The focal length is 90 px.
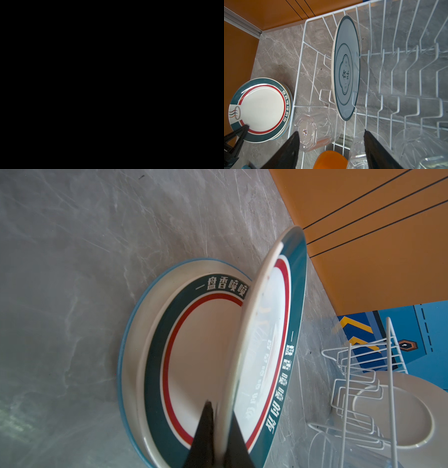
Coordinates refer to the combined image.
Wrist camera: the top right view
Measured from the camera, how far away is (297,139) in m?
0.09

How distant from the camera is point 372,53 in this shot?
27.3cm

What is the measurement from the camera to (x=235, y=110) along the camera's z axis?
0.31 meters

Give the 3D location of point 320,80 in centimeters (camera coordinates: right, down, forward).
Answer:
(-5.5, -1.2, 32.4)

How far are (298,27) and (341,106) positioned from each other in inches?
16.18

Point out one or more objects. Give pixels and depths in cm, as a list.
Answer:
- upright plate [345,66]: 17.6 cm
- corner tumbler [316,128]: 18.7 cm

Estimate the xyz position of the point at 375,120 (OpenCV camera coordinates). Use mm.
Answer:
(100, 85, 246)

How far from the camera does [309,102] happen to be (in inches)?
12.88

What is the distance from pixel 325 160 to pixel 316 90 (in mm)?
183

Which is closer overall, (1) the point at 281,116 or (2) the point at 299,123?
(2) the point at 299,123

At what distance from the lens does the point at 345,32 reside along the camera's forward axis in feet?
0.52

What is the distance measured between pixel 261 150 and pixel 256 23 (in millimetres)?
597

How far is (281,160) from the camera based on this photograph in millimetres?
62

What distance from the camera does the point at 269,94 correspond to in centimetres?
35.2

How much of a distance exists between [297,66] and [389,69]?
321 mm

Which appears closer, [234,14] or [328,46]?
[328,46]

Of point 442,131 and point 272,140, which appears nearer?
point 442,131

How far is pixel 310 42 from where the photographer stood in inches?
14.47
